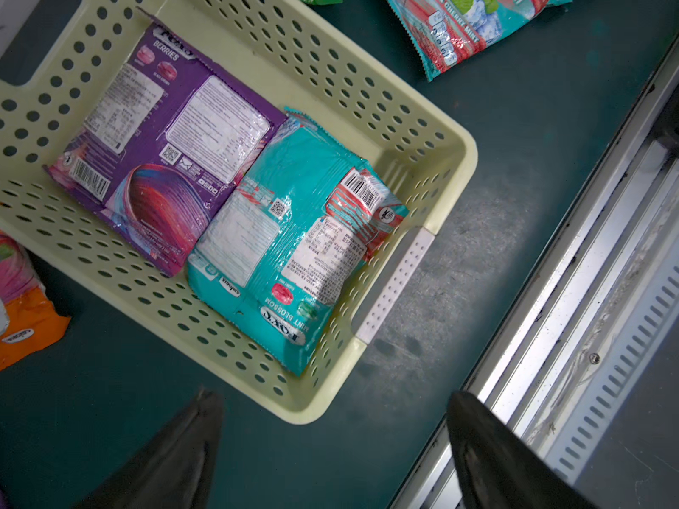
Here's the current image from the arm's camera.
Need to align with the teal candy bag near (310, 214): what's my horizontal and vertical correction, in metres?

Left 0.020 m / up 0.008 m.

Find the gripper displacement, left-right and up-down in the camera view, that aligns it with the pale yellow-green basket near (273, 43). Give it in metres.

Left 0.048 m / up 0.120 m.

Figure out the distance from the fingertips to the purple candy bag near (179, 128). Give it in metres.

0.223 m.

Estimate how much forward motion is left before the fingertips come level with the pale yellow-green basket. Give it in metres.

0.202 m.

